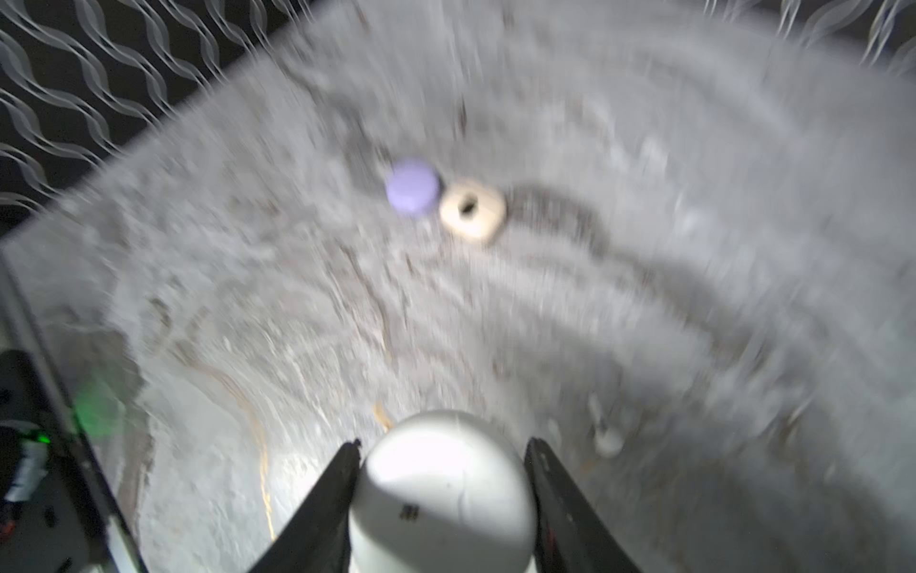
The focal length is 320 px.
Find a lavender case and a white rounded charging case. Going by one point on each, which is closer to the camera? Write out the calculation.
Lavender case: pixel (413, 187), depth ≈ 28.6 cm
White rounded charging case: pixel (441, 491), depth ≈ 7.7 cm
Depths: 7.7 < 28.6
Answer: white rounded charging case
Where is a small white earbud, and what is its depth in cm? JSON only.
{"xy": [606, 439], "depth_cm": 21.0}
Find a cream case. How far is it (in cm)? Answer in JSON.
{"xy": [473, 210], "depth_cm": 26.6}
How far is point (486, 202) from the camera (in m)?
0.266
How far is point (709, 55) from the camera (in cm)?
33.8
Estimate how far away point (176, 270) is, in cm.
30.2
